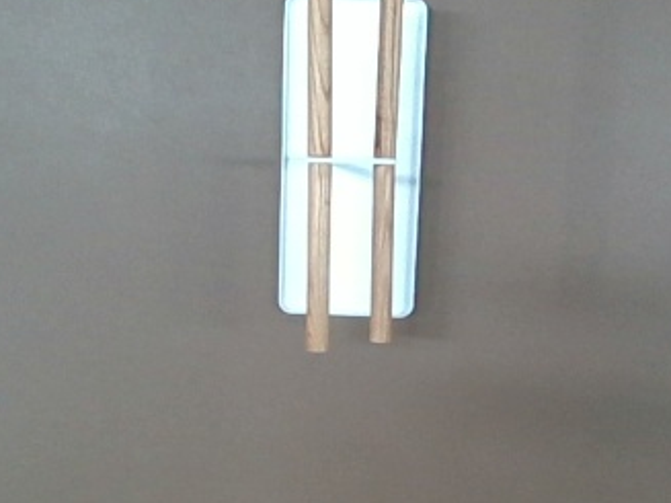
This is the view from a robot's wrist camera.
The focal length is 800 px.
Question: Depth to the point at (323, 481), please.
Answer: 65.0cm

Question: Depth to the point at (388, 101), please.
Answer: 51.4cm

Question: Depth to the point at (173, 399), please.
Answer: 64.9cm

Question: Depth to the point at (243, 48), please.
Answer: 61.6cm

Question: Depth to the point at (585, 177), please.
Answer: 61.2cm

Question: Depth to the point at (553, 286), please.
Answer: 62.2cm

